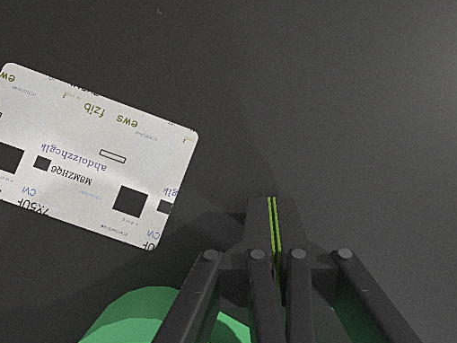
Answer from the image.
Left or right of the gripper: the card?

left

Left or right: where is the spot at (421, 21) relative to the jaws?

right

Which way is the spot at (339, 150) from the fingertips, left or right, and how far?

3.2 centimeters right

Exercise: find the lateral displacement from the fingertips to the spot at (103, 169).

7.0 centimeters left

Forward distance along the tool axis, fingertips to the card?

1.1 centimeters

